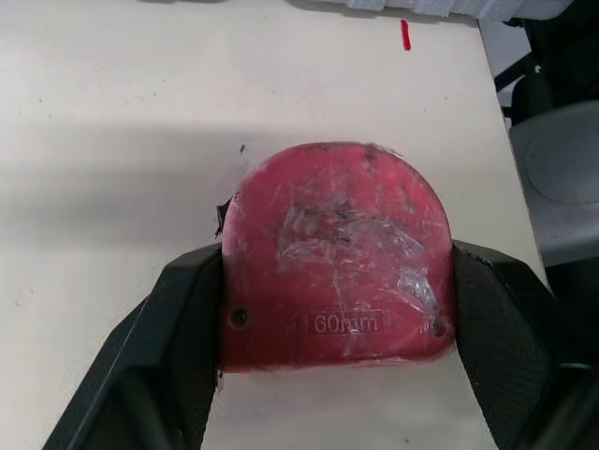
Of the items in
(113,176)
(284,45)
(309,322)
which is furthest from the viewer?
(284,45)

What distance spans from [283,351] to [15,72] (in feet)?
0.381

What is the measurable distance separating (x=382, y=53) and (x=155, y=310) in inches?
4.52

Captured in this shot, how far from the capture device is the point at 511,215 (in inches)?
4.38

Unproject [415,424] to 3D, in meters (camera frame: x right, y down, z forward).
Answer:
(0.026, 0.046, 0.083)

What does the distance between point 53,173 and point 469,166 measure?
12.5 centimetres

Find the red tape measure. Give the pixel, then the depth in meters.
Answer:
(338,253), 0.086 meters

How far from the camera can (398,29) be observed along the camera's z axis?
13.7 cm

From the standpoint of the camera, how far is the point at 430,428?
8.3 cm

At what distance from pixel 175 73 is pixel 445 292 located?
0.341 ft

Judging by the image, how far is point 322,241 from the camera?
0.087 meters

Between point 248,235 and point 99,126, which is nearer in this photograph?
point 248,235

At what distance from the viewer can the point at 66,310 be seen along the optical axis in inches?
3.52

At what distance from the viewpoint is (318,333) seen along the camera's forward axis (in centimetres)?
8.1

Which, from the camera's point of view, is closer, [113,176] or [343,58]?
[113,176]

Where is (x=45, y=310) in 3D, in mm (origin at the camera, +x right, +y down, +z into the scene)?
(-63, 22, 89)

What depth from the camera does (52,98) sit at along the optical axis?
0.110 meters

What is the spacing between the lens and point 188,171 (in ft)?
0.343
